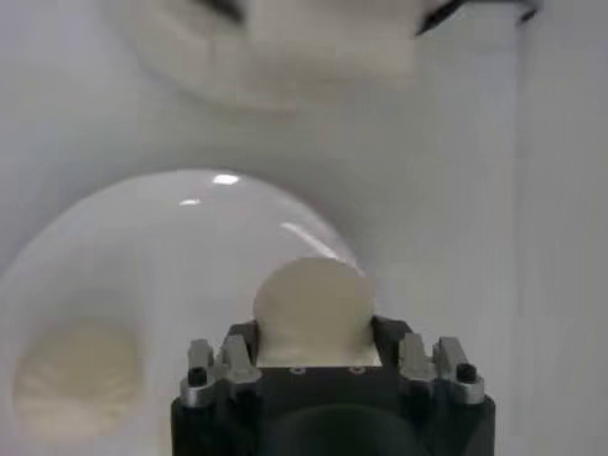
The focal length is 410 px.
Depth-wise, the spot at (162, 428) or the spot at (411, 124): which comes first?
A. the spot at (411, 124)
B. the spot at (162, 428)
B.
What is the distance between the camera and the baozi near (77, 366)?
A. 213 mm
B. 302 mm
B.
For the spot at (432, 73) and the spot at (135, 279), whose distance to the camera is larger?
A. the spot at (135, 279)
B. the spot at (432, 73)
B.
Please tell me the depth of the spot at (336, 201) as seen from the camera.
A. 387 mm
B. 659 mm
A.
Is the spot at (556, 412) less than 240 mm out from the lens?
A. Yes
B. No
B.
Would the spot at (198, 228) be more than 200 mm from the camera in this shot?
A. Yes
B. No
A.
